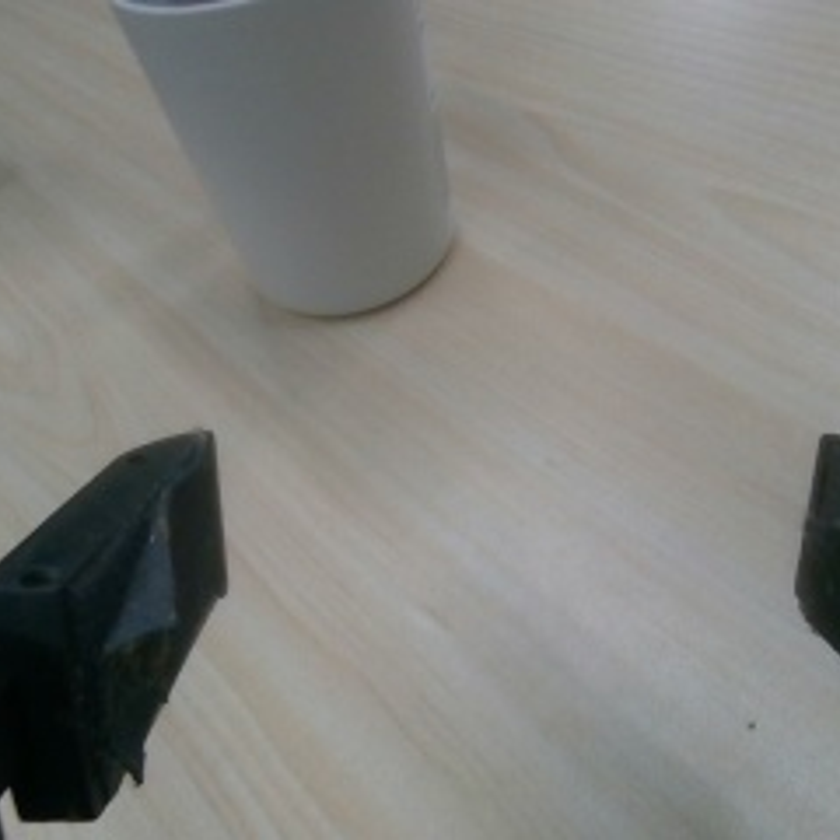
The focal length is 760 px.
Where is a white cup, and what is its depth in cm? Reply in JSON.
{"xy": [288, 78], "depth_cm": 17.3}
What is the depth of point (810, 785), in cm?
13.8
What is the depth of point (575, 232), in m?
0.24
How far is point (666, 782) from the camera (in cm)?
14.3
